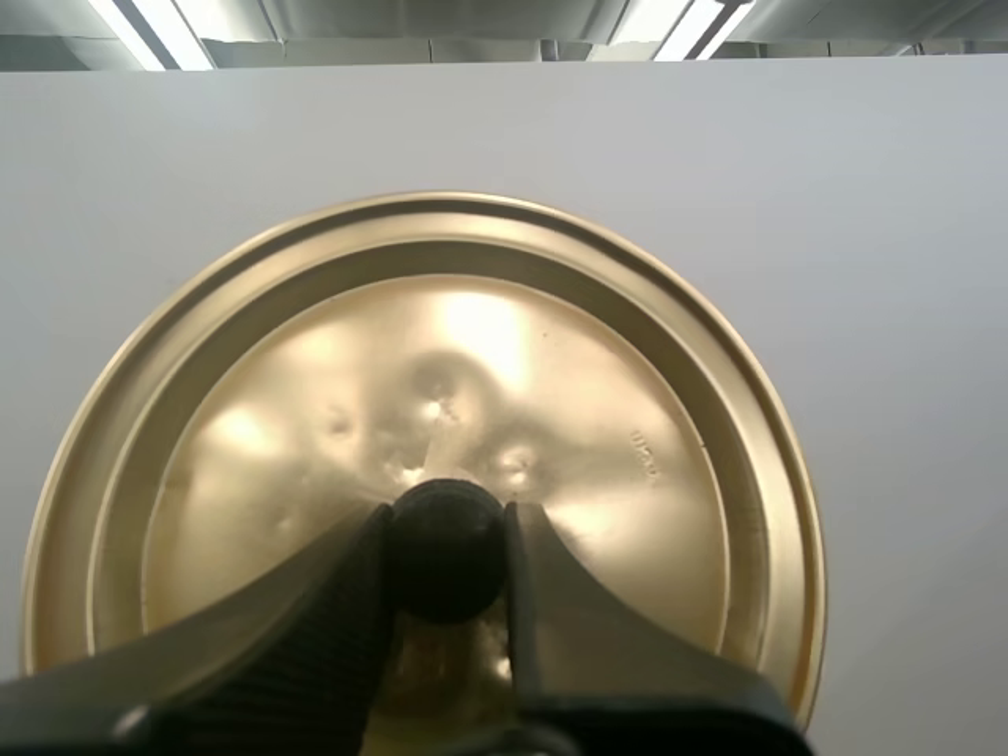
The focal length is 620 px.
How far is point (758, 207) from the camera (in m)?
0.436
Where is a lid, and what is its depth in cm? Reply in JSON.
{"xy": [386, 345], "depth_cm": 14.8}
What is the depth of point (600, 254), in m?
0.149
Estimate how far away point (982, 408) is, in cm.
46.7
